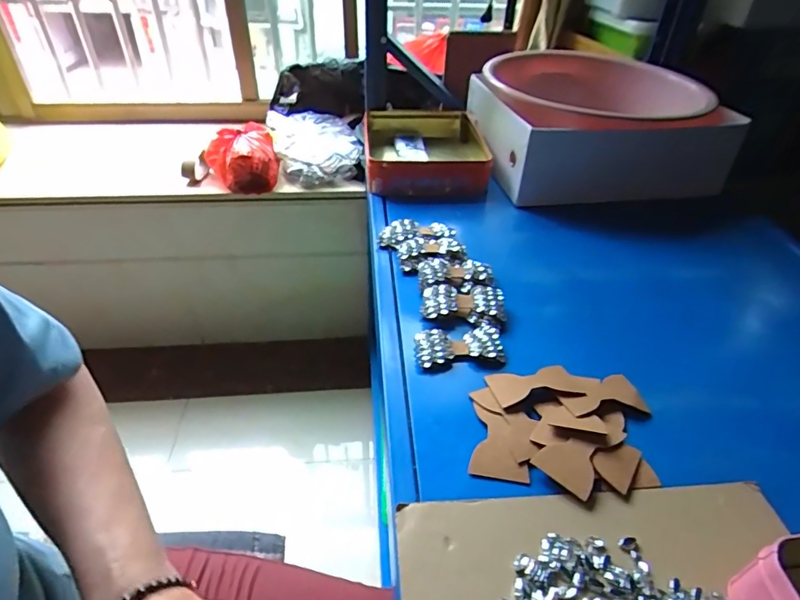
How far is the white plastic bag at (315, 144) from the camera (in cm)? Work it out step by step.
Edges: (273, 148), (363, 148)
Actual span ≈ 23.0 cm
Span in the image = 363 - 273 = 90 px
Focal length ≈ 490 px
Distance from the camera = focal length · actual span / span in the image = 490 · 23.0 / 90 = 125.2 cm
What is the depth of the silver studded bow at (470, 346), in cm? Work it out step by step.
Edges: (415, 351), (501, 343)
Actual span ≈ 8.9 cm
Span in the image = √((501 - 415)² + (351 - 343)²) = 86 px
Distance from the camera = focal length · actual span / span in the image = 490 · 8.9 / 86 = 50.7 cm
